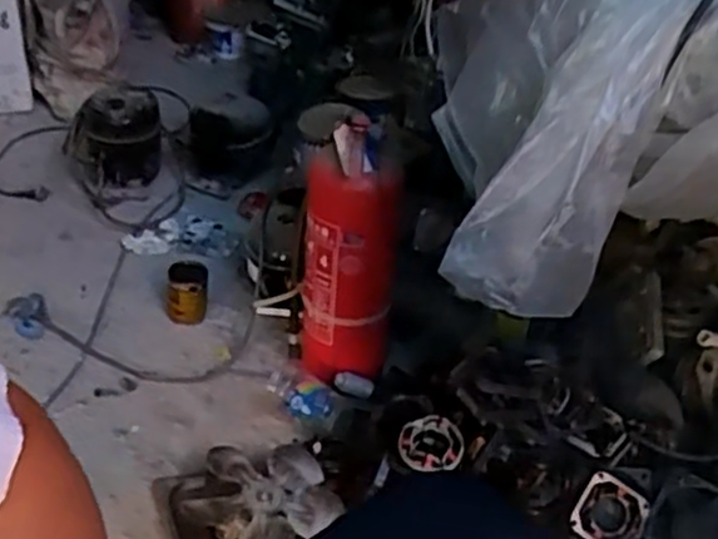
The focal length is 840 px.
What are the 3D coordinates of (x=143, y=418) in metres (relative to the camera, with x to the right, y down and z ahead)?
(-0.306, 0.211, 1.186)

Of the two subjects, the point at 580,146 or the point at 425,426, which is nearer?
the point at 580,146

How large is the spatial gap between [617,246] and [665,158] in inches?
31.31

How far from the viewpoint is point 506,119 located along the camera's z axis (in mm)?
846

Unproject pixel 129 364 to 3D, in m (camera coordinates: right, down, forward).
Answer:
(-0.345, 0.143, 1.256)

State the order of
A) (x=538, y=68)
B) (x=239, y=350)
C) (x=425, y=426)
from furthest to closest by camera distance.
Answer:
(x=239, y=350) → (x=425, y=426) → (x=538, y=68)

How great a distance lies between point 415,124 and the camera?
5.349 ft

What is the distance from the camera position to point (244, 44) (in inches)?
84.49

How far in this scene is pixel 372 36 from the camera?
1.704 metres

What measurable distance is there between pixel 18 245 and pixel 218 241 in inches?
13.91

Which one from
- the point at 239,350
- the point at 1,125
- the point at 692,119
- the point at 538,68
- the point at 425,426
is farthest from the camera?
the point at 1,125

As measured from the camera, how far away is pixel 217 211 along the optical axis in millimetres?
1625

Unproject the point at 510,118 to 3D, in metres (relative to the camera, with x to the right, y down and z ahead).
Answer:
(0.152, -0.151, 0.841)

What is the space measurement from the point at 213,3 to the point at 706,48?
1753 millimetres

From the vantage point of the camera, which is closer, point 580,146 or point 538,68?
point 580,146

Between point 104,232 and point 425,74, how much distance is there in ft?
2.204

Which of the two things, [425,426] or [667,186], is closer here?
[667,186]

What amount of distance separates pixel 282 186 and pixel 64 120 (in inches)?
21.17

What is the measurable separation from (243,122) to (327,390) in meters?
0.670

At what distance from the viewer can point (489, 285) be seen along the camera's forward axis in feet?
2.368

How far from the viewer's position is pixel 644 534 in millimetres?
1016

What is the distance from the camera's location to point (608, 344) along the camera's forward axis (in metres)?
1.274

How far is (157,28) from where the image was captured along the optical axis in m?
2.384
